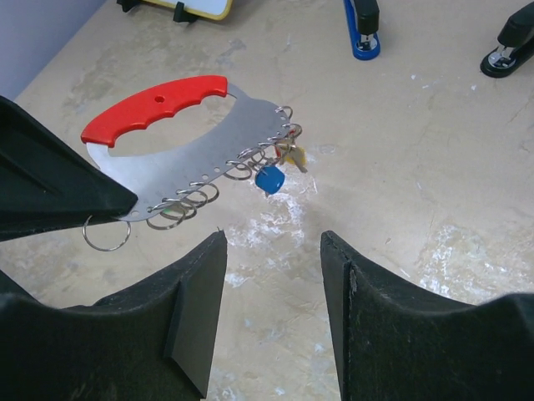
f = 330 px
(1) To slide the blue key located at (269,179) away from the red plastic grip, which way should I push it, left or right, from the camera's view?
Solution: right
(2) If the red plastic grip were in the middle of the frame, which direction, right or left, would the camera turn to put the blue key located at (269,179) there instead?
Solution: right
